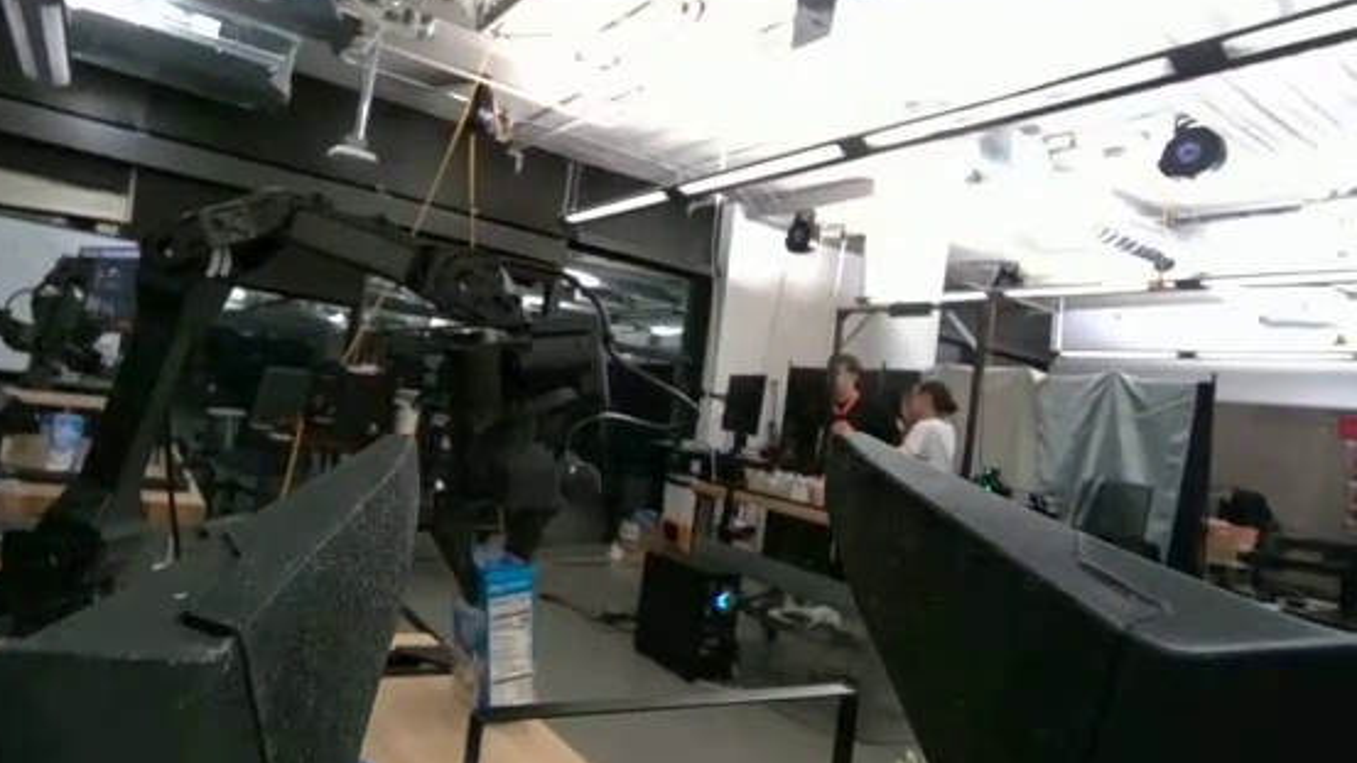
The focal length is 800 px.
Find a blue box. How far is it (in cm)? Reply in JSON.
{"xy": [492, 626], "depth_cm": 62.7}
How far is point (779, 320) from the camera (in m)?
5.078
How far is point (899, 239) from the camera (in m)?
4.938
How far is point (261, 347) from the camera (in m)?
4.283
